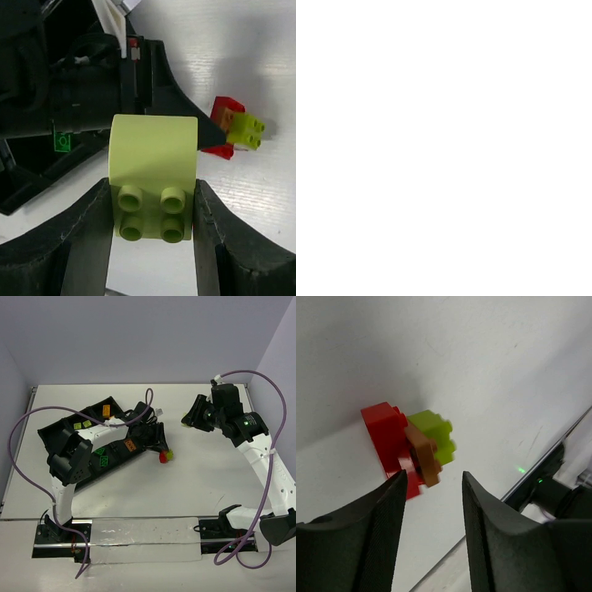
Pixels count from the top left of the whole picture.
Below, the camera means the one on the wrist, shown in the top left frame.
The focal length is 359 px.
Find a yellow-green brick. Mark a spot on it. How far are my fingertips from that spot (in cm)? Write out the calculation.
Where the fingertips would meet: pixel (153, 187), depth ~ 14.9 cm
Yellow-green brick: pixel (152, 172), depth ~ 12.9 cm
Ahead = object depth - fingertip depth = 12.9 - 14.9 = -2.0 cm
Right of the fingertips ~ 0.0 cm
Down from the fingertips ~ -0.8 cm
Straight-line distance = sqrt(ahead**2 + right**2 + down**2) = sqrt((-2.0)**2 + 0.0**2 + (-0.8)**2) = 2.2 cm
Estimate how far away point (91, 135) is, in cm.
45.9
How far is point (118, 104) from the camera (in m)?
0.285
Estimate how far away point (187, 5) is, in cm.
43.3
